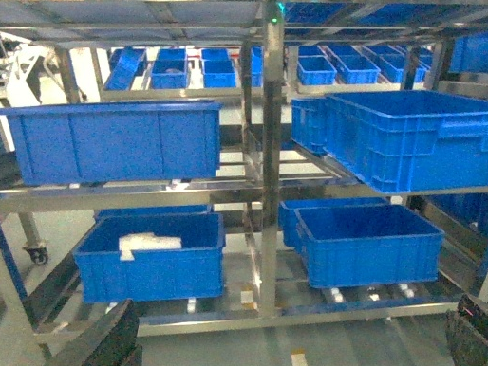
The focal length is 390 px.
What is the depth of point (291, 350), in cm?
133.6
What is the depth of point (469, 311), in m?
0.093
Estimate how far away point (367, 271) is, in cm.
121.2
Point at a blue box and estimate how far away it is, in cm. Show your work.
Position in the image: (186, 272)
Opposite edges: (76, 261), (221, 254)
Apparent size = √((221 - 76)² + (261 - 254)²) = 145 px
True size ≈ 40.8 cm
Distance from the camera = focal length × true size / apparent size = 390 × 40.8 / 145 = 109.7 cm
